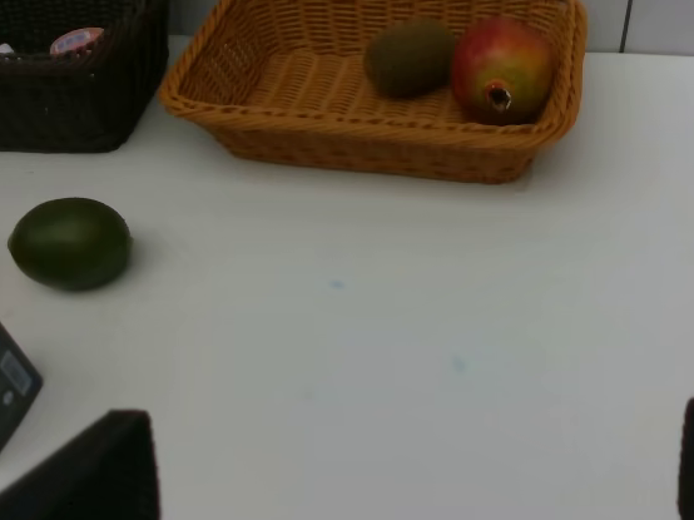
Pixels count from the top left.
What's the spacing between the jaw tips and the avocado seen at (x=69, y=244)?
About 16.6 inches
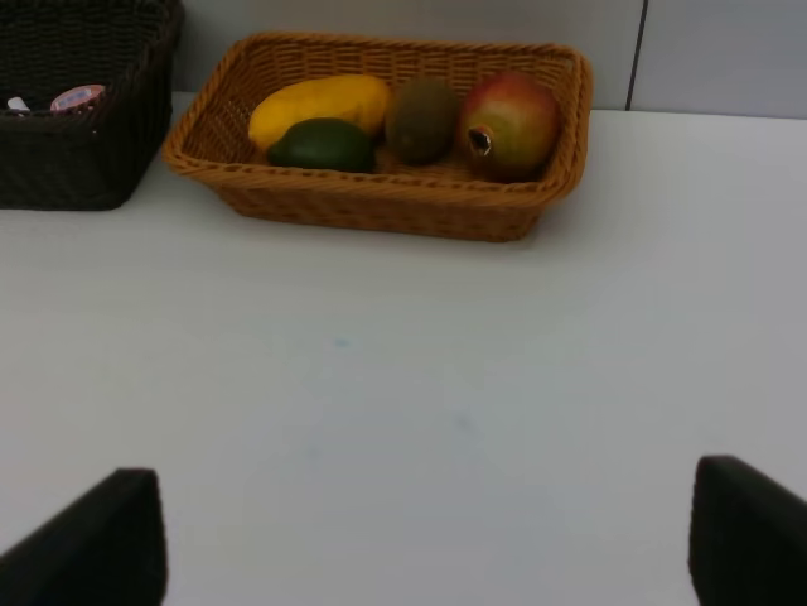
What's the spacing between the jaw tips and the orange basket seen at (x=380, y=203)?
About 17.0 inches
